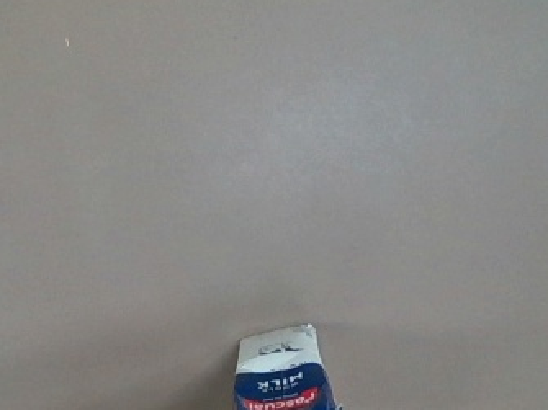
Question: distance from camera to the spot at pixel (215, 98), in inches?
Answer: Around 24.2 inches.

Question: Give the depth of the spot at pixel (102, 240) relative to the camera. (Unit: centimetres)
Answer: Depth: 61.0 centimetres.

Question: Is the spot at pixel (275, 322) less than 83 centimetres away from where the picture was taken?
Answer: Yes

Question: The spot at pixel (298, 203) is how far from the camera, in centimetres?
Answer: It's 61.8 centimetres away.

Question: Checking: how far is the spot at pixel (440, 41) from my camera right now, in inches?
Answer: Roughly 24.6 inches.

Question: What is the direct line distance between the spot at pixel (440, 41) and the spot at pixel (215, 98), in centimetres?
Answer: roughly 21.8 centimetres

